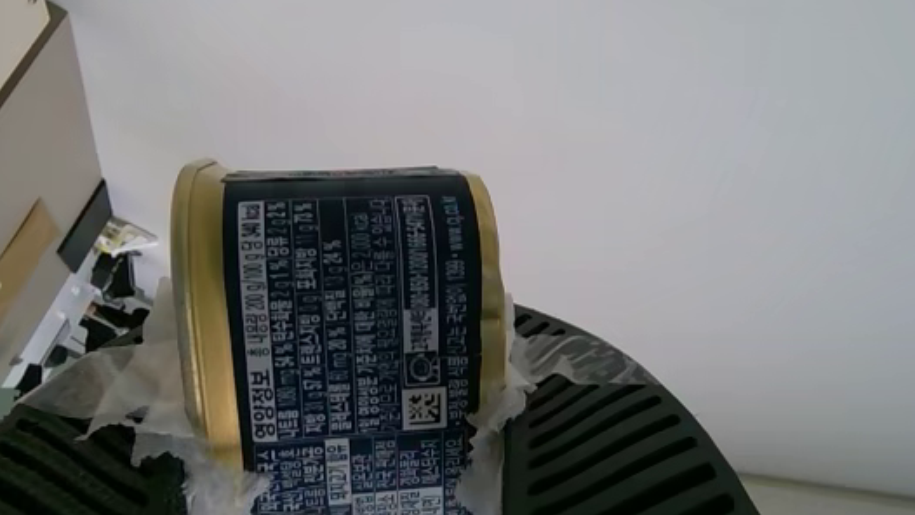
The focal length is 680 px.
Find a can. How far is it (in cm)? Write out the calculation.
Pixel: (340, 293)
Endpoints: (207, 435), (477, 406)
Apparent size = sqrt((477 - 207)^2 + (435 - 406)^2) = 272 px
Actual size ≈ 4.0 cm
Distance from the camera = focal length * actual size / apparent size = 680 * 4.0 / 272 = 10.0 cm
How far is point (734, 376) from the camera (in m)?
0.929
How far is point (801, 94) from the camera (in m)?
0.571
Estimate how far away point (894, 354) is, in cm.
78.9
